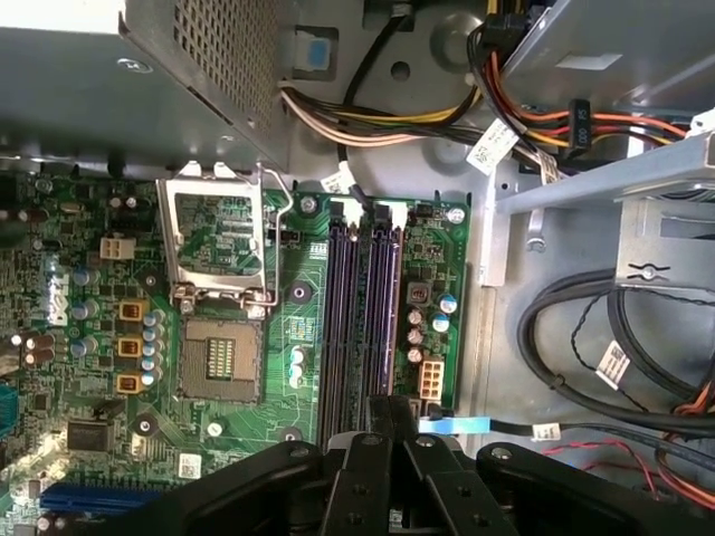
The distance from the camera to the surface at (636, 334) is 0.23 m.
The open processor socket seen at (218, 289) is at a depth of 0.21 m.
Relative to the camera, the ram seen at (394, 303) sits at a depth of 0.19 m.
